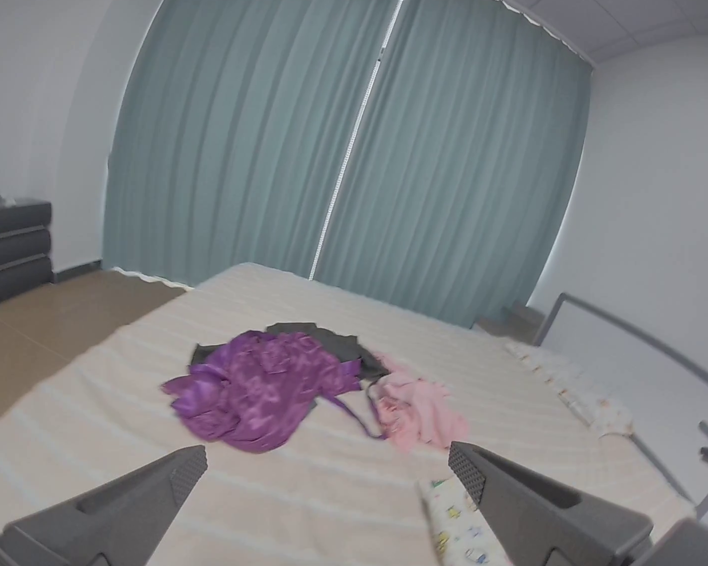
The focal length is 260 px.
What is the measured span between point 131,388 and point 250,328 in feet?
1.226

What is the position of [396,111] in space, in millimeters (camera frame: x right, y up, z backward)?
(277, 1061, -1475)

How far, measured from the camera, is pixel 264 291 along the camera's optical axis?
100.1 centimetres

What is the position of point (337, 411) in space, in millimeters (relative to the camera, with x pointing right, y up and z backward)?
(-29, -257, -480)

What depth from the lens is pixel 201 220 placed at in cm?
154.4

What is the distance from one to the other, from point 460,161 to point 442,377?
1.403m

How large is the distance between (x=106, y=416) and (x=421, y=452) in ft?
1.836

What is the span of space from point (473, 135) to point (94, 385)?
208.1 centimetres

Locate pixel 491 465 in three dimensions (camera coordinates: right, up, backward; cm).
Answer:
(4.4, -5.4, -6.3)

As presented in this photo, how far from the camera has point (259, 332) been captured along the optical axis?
49.9 cm

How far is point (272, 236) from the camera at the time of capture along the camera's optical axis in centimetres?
161.4

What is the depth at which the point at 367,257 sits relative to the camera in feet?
5.583

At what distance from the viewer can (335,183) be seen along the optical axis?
1566 mm

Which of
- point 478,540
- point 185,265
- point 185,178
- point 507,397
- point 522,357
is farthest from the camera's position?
point 185,265

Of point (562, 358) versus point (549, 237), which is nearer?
point (562, 358)

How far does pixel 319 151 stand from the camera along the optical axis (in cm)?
150.5

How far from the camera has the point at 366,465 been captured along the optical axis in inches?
14.51

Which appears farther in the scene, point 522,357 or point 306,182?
point 306,182

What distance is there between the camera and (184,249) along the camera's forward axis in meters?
1.578

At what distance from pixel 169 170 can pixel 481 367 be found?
6.896ft

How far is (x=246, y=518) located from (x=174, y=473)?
0.289 metres

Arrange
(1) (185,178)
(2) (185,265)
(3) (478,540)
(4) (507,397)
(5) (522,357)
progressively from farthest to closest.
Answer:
1. (2) (185,265)
2. (1) (185,178)
3. (5) (522,357)
4. (4) (507,397)
5. (3) (478,540)

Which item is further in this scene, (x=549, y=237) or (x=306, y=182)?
(x=549, y=237)
